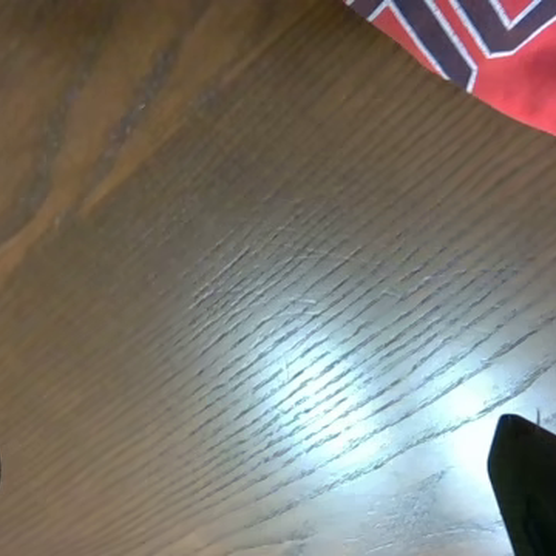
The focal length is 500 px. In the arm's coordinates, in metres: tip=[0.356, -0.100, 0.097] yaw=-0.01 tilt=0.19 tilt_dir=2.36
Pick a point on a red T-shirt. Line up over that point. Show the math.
Red T-shirt: pixel (550, 59)
Spot straight below the gripper: (278, 283)
Offset right in the picture ≈ 0.082 m
Offset up in the picture ≈ 0.081 m
Picture right, in the arm's axes = (cos(yaw), sin(yaw)) = (cos(-0.01), sin(-0.01)) = (1.000, -0.010)
Picture up, in the arm's axes = (-sin(yaw), cos(yaw)) = (0.010, 1.000)
Move = offset right × picture right + offset up × picture up = 0.082 × (1.000, -0.010) + 0.081 × (0.010, 1.000) = (0.083, 0.080) m
Target = tip + move = (0.356, -0.100) + (0.083, 0.080) = (0.439, -0.020) m
Length of the move = √(0.083² + 0.080²) = 0.115 m
Already lined up (within 0.02 m)? 0.115 ≥ 0.02, so no
